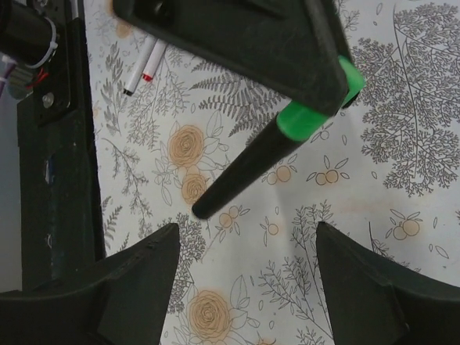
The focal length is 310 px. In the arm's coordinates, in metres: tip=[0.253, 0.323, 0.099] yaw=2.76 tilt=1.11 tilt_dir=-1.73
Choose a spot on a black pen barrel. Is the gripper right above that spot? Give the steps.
Black pen barrel: at (238, 174)
Going straight down, the gripper lands at: (296, 237)
Offset right in the image ≈ 0.001 m
Offset up in the image ≈ 0.024 m
Image right, in the arm's axes = (cos(yaw), sin(yaw)) = (cos(2.76), sin(2.76)) = (-0.928, 0.372)
Image up, in the arm's axes = (-sin(yaw), cos(yaw)) = (-0.372, -0.928)
Move = offset right × image right + offset up × image up = 0.001 × (-0.928, 0.372) + 0.024 × (-0.372, -0.928) = (-0.010, -0.022) m
New position = tip + move = (0.253, 0.323) + (-0.010, -0.022) = (0.243, 0.301) m
Distance to move = √((-0.010)² + (-0.022)²) = 0.024 m
Lined up (within 0.02 m)? 0.024 ≥ 0.02, so no
